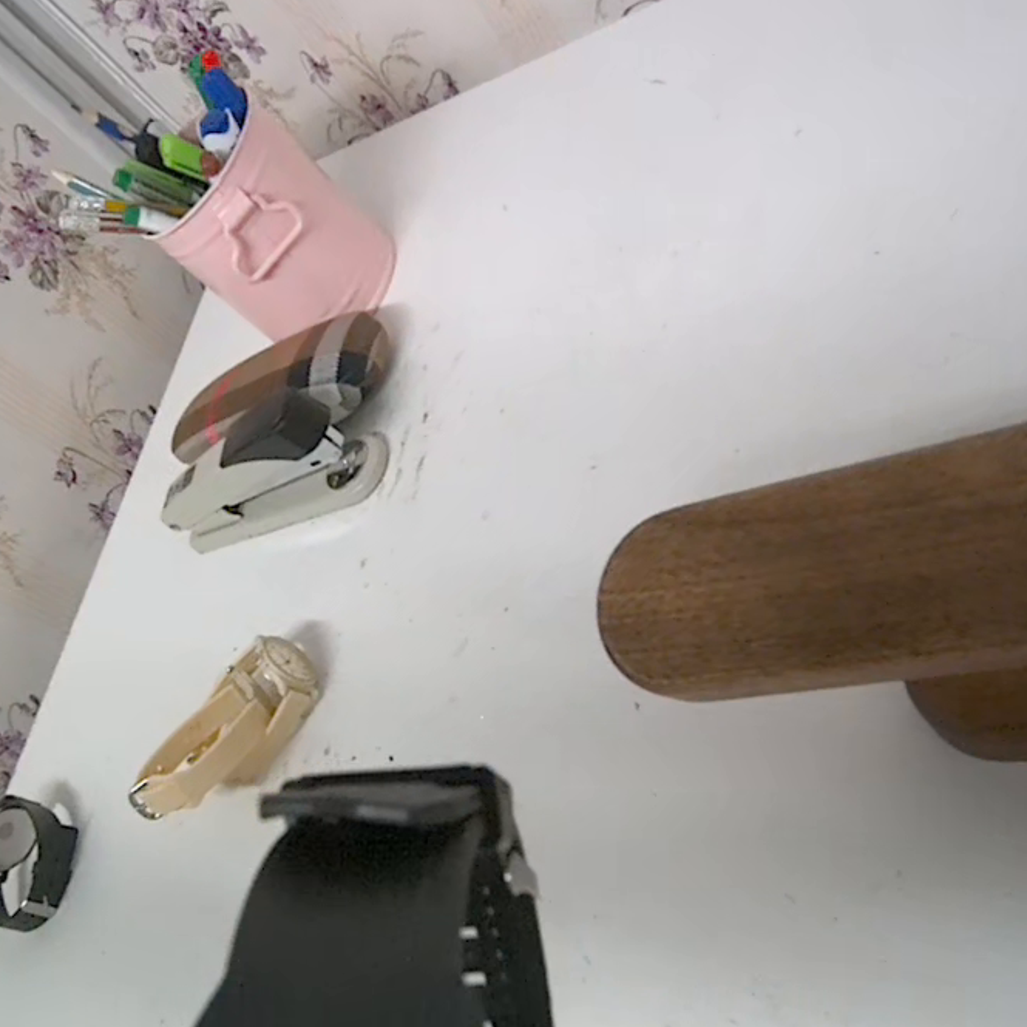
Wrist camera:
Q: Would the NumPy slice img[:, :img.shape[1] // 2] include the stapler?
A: yes
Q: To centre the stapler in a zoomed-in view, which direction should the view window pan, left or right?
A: left
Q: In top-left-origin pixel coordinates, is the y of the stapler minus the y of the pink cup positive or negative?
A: positive
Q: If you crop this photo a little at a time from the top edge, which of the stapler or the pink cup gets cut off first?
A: the pink cup
